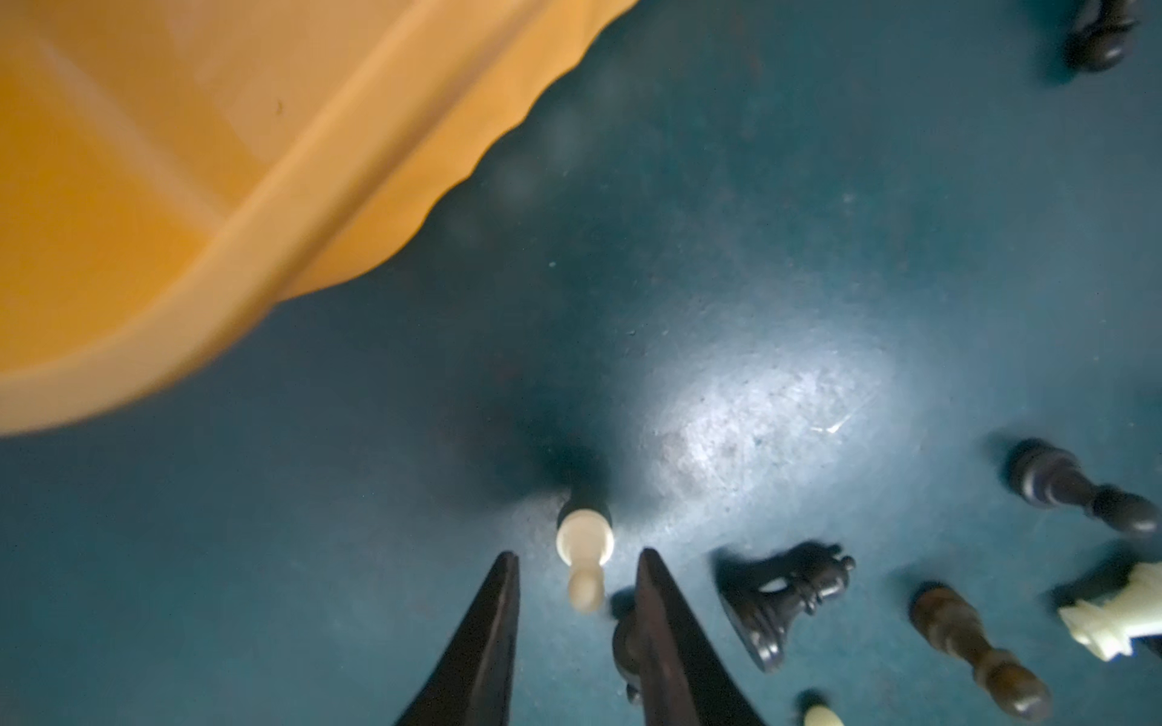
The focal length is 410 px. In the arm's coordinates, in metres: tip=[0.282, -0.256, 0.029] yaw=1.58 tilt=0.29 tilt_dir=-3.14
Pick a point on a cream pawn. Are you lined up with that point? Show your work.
Cream pawn: at (585, 541)
Spot straight below the gripper: (576, 581)
Offset right in the picture ~ 0.003 m
Offset up in the picture ~ 0.003 m
Picture right, in the arm's axes = (cos(yaw), sin(yaw)) = (cos(1.58), sin(1.58)) = (-0.009, 1.000)
Picture up, in the arm's axes = (-sin(yaw), cos(yaw)) = (-1.000, -0.009)
Move = offset right * picture right + offset up * picture up = 0.003 * (-0.009, 1.000) + 0.003 * (-1.000, -0.009) = (-0.003, 0.003) m
Target = tip + move = (0.282, -0.256) + (-0.003, 0.003) = (0.279, -0.253) m
Length of the move = sqrt((-0.003)**2 + 0.003**2) = 0.004 m
Lined up (within 0.02 m)? 0.004 < 0.02, so yes
